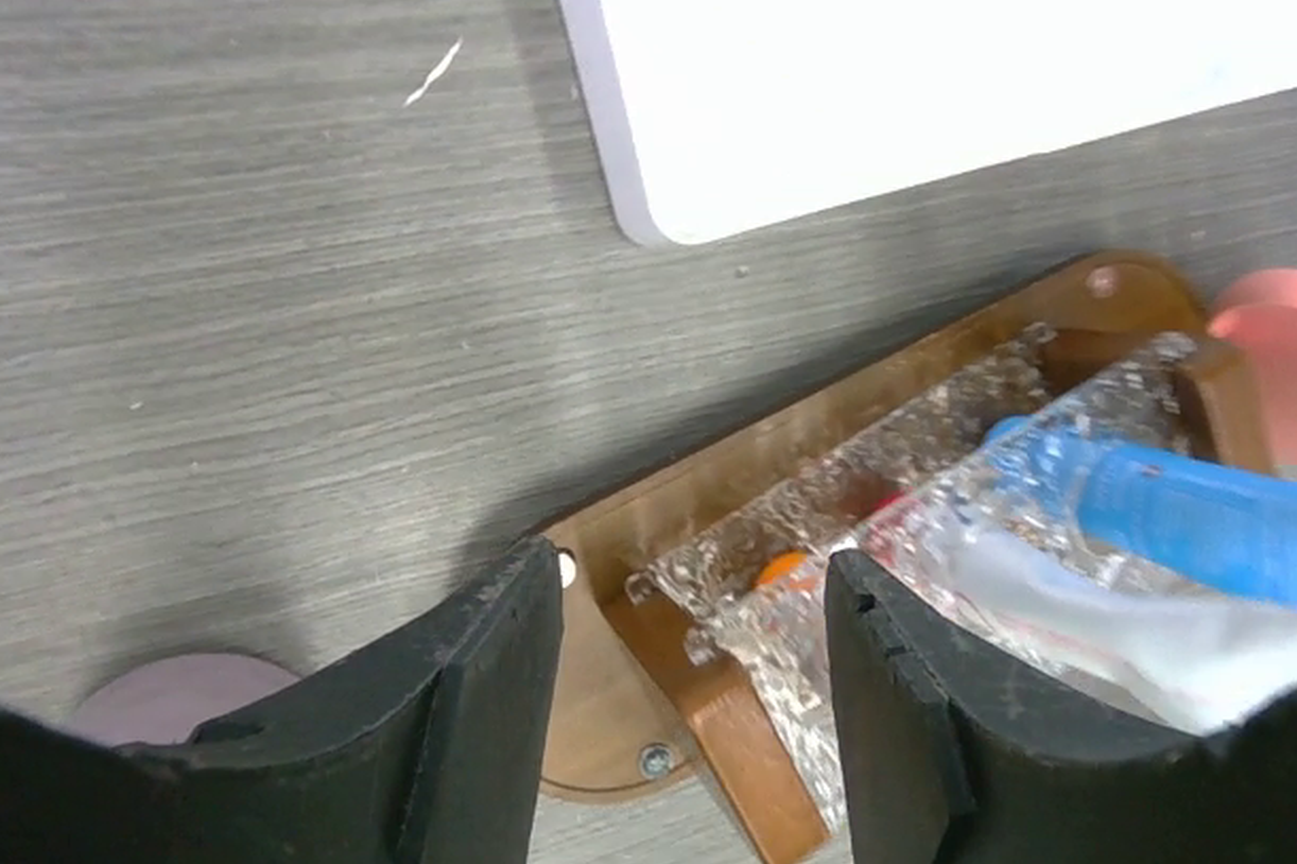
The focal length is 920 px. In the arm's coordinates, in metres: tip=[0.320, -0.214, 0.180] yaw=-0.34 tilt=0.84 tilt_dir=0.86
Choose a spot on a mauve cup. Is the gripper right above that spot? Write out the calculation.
Mauve cup: pixel (183, 690)
Where the gripper would land: (511, 461)
Error right in the picture ≈ -0.097 m
Error up in the picture ≈ -0.063 m
Picture right, in the arm's axes = (cos(yaw), sin(yaw)) = (cos(-0.34), sin(-0.34)) = (0.943, -0.333)
Picture up, in the arm's axes = (-sin(yaw), cos(yaw)) = (0.333, 0.943)
Move = error right * picture right + error up * picture up = -0.097 * (0.943, -0.333) + (-0.063) * (0.333, 0.943) = (-0.112, -0.027) m
New position = tip + move = (0.320, -0.214) + (-0.112, -0.027) = (0.208, -0.241) m
Length of the move = sqrt((-0.112)^2 + (-0.027)^2) = 0.115 m
Lined up (within 0.02 m)? 0.115 >= 0.02, so no
